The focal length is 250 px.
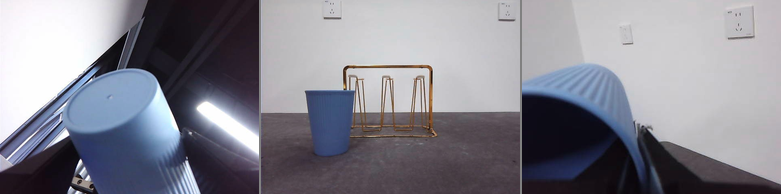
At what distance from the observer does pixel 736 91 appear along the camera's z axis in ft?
2.709

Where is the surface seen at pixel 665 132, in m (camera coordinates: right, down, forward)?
(0.063, 0.156, 1.128)

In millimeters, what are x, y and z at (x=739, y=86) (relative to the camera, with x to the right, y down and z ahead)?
(281, -32, 813)

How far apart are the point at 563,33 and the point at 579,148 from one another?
119.6cm

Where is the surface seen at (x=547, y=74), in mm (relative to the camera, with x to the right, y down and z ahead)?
(-57, -12, 133)

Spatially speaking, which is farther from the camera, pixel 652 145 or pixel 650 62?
pixel 650 62

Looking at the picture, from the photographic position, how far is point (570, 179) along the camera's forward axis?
0.496 ft

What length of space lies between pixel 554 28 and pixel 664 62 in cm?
60.7

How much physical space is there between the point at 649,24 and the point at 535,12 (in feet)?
1.843

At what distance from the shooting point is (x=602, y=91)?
0.110 m

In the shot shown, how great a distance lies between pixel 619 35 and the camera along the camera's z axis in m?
1.115

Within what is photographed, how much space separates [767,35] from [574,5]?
97.5 centimetres

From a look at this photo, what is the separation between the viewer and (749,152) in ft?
2.850

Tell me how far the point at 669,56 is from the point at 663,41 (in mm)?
66

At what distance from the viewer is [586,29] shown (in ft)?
4.201

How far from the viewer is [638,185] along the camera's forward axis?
100 millimetres

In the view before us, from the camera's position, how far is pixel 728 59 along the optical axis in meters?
0.807

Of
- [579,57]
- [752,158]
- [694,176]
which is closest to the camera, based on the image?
[694,176]

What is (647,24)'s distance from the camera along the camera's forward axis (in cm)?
98.1

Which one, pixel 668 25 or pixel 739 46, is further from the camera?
pixel 668 25

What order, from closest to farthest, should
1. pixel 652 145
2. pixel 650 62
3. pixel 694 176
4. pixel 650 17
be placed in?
pixel 694 176, pixel 652 145, pixel 650 17, pixel 650 62

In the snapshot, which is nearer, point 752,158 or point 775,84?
point 775,84

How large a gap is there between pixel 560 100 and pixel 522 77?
1.111 m
